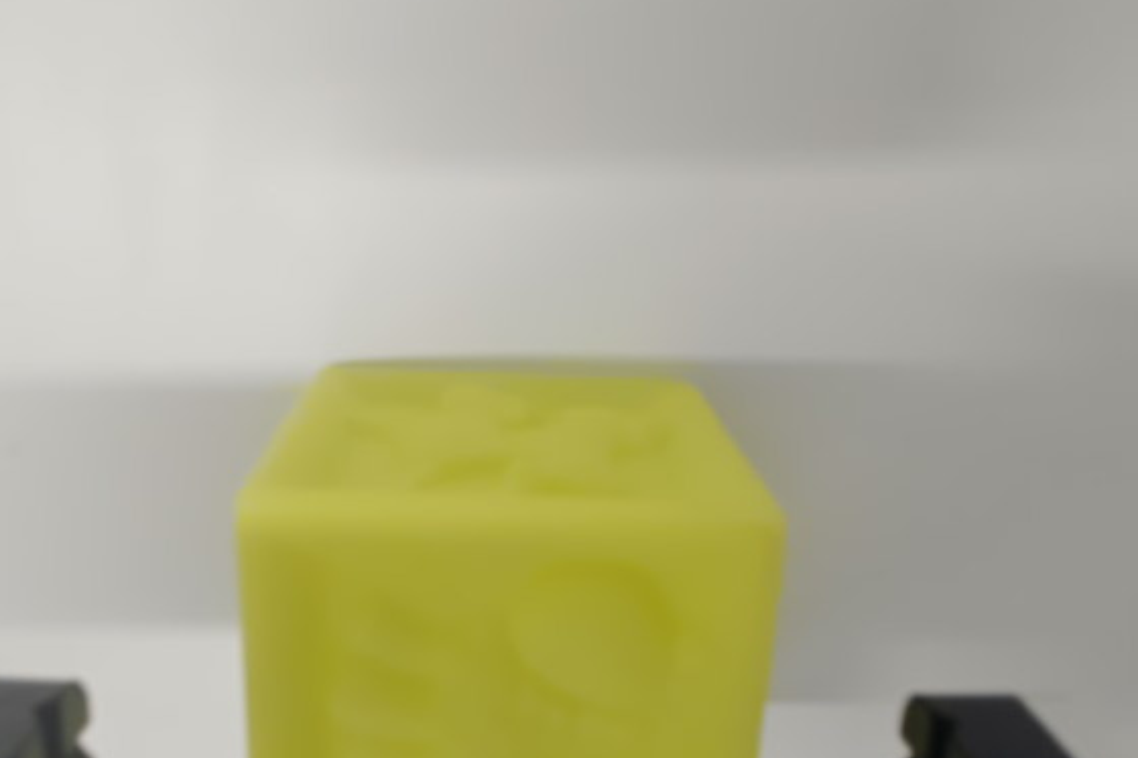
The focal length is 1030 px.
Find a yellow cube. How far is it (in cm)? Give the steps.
Position in the image: (513, 574)
Opposite edges: (246, 647), (771, 647)
Span in the image = 771 - 246 = 525 px
Physical span ≈ 5.5 cm
Depth = focal length * physical span / span in the image = 1030 * 5.5 / 525 = 10.8 cm
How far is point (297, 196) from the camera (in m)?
0.143
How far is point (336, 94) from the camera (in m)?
0.139
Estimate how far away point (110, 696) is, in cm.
16.4
